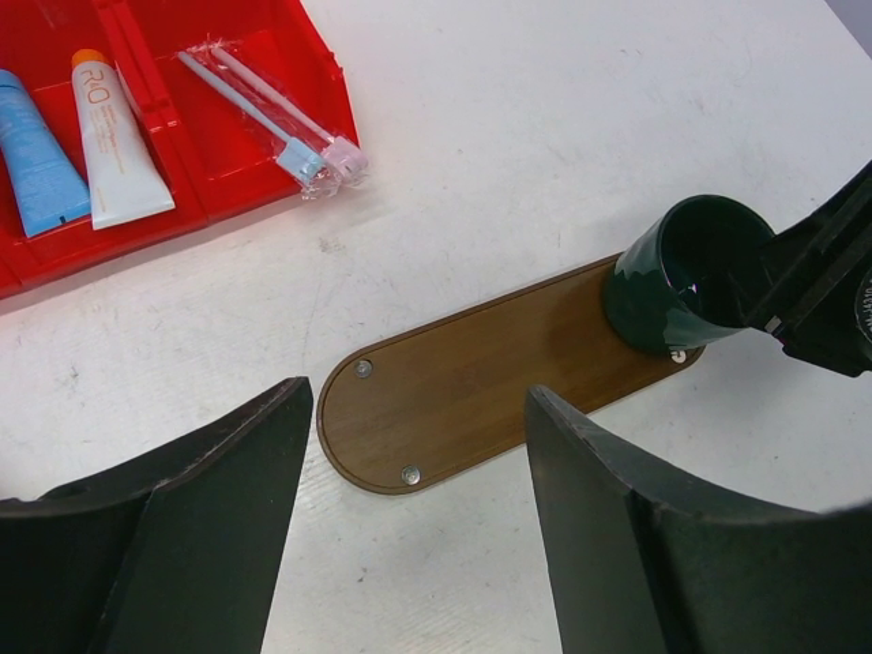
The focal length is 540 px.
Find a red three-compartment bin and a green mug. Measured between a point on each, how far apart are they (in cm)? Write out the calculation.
Red three-compartment bin: pixel (183, 146), depth: about 34.1 cm
Green mug: pixel (668, 300), depth: about 32.2 cm
Offset in the image plane: about 31.8 cm
Depth offset = 34.1 - 32.2 = 1.9 cm
Straight-line distance = sqrt(offset in the image plane^2 + depth offset^2) = sqrt(31.8^2 + 1.9^2) = 31.9 cm
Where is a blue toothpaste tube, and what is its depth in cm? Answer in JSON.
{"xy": [52, 198], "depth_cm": 34.0}
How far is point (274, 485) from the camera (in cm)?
11.9
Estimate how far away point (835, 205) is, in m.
0.26
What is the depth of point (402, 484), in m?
0.34
